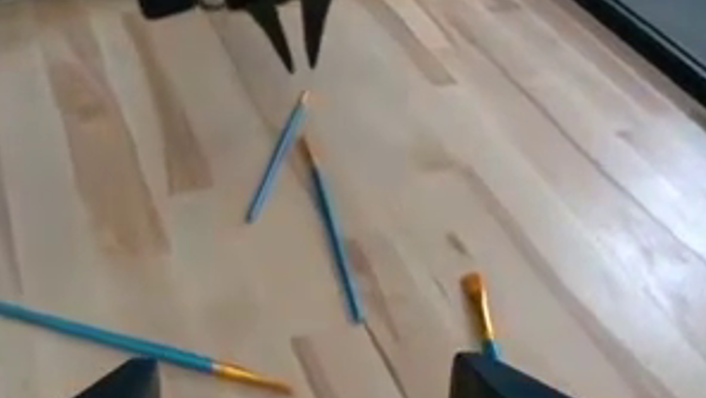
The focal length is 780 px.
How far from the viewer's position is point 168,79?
580 mm

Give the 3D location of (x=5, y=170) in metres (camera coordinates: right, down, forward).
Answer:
(-0.221, -0.019, 0.474)

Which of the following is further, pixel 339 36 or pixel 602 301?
pixel 339 36

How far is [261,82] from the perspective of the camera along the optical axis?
59.6 centimetres

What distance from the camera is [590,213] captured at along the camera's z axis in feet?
1.763

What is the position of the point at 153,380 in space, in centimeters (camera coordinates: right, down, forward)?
(-2.6, 2.3, 9.6)

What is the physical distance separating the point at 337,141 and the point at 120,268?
0.189 metres

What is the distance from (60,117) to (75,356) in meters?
0.209

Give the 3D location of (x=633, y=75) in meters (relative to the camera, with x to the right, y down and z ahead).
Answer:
(0.227, -0.101, 0.689)

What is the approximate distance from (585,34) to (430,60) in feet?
0.528

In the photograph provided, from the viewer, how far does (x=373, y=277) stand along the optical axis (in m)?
0.457

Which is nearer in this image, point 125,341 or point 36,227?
point 125,341

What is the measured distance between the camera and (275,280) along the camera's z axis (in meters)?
0.442

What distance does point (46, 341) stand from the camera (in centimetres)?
38.0

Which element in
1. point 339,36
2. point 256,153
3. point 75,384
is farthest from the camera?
point 339,36

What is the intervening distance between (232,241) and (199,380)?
10.3 centimetres

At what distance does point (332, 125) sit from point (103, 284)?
0.217 metres

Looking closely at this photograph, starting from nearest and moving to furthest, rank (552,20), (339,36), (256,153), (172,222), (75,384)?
(75,384), (172,222), (256,153), (339,36), (552,20)

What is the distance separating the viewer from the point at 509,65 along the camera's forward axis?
0.670 m

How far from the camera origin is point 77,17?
24.66 inches

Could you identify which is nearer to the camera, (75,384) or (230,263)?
(75,384)

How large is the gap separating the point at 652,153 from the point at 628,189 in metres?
0.054

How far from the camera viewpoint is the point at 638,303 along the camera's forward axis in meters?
0.478
